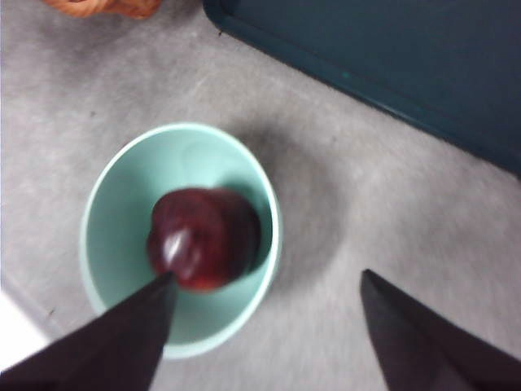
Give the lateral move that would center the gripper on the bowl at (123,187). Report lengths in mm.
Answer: 91 mm to the left
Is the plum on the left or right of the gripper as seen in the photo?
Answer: Left
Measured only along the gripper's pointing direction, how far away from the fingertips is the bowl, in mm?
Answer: 113 mm
